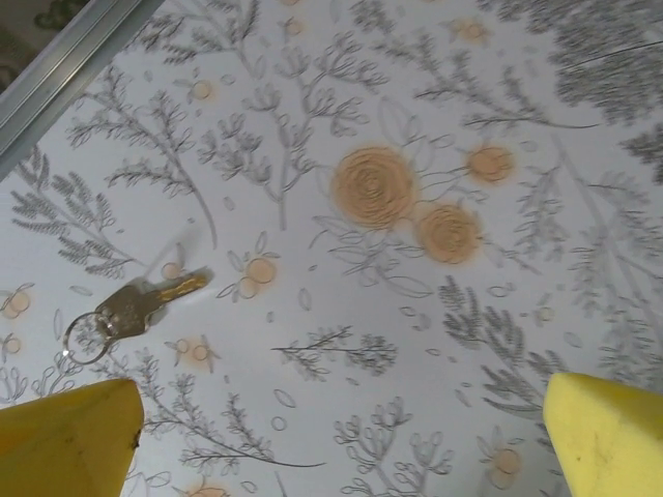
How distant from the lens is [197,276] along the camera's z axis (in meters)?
0.19

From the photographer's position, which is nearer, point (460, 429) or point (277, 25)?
point (460, 429)

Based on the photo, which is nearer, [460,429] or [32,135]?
[460,429]

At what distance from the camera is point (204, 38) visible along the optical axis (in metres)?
0.20

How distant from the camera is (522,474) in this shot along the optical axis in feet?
0.58

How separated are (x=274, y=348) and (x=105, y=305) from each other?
8.1 centimetres

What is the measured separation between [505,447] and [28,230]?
24.4cm

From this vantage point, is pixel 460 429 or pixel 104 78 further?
pixel 104 78

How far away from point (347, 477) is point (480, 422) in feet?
0.21

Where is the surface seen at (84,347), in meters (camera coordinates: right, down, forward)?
(-0.117, 0.046, 0.186)

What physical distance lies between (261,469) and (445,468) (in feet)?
0.27

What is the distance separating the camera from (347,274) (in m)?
0.19

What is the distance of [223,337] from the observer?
7.30 inches

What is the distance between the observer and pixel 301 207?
7.50 inches

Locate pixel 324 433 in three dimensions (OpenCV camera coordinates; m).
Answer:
(-0.005, 0.082, 0.180)

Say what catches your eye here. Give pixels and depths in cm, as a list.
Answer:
- metal rail (62, 64): 20.5 cm
- brass-coloured key (155, 298): 18.6 cm

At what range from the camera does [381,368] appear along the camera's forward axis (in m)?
0.18

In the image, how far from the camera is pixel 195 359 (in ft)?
0.61
